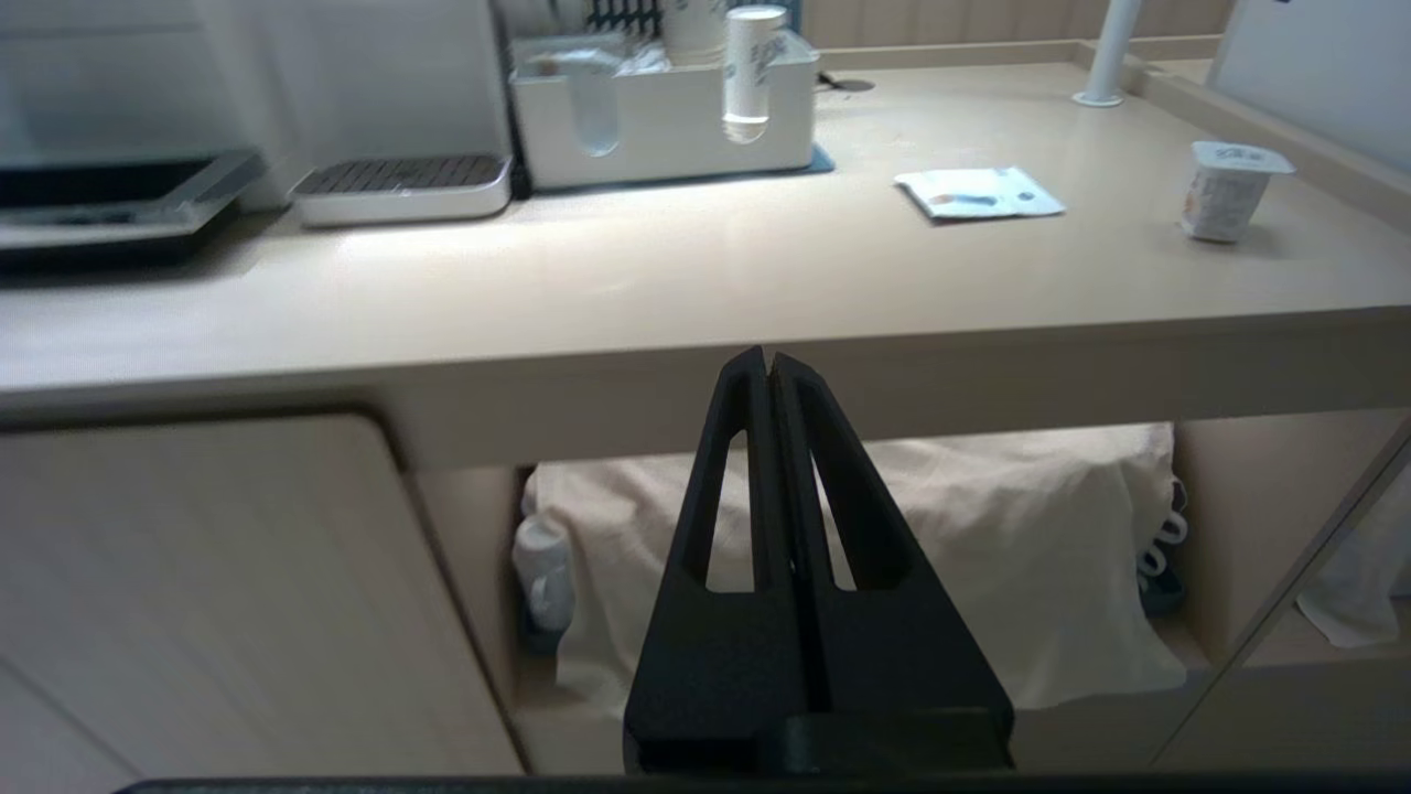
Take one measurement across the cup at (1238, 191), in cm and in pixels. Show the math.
Physical span ≈ 7.7 cm
Edge pixels: (1231, 243), (1246, 144)
Apparent span = √((1246 - 1231)² + (243 - 144)²) = 100 px
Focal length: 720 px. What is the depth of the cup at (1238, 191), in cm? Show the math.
Depth = focal length · physical span / apparent span = 720 · 7.7 / 100 = 55.4 cm
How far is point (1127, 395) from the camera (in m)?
0.538
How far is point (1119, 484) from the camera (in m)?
0.782
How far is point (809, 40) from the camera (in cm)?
101.8
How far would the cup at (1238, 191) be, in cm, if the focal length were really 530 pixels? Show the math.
Depth = focal length · physical span / apparent span = 530 · 7.7 / 100 = 40.8 cm
